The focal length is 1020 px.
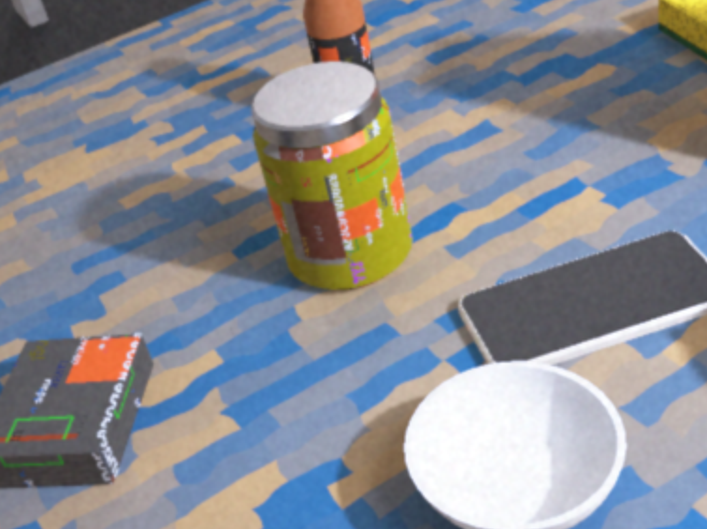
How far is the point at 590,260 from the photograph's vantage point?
1.974 ft

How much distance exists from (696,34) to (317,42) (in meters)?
0.28

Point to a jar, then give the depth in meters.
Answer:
[331,174], 0.572 meters

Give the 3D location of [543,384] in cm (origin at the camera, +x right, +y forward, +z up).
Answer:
(9.4, 51.1, -5.9)

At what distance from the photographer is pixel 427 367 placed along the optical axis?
0.57 metres

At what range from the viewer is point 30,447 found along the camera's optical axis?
0.54 metres

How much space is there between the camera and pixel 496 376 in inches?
20.28

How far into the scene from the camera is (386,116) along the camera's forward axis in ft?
1.92

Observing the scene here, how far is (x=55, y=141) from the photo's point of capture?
84.9cm

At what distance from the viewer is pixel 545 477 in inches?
19.42

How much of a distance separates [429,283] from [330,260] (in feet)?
0.21

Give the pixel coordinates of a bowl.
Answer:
(515, 449)

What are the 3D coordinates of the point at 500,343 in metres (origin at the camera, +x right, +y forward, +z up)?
(0.080, 0.562, -0.043)

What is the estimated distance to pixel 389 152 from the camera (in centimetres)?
59.2
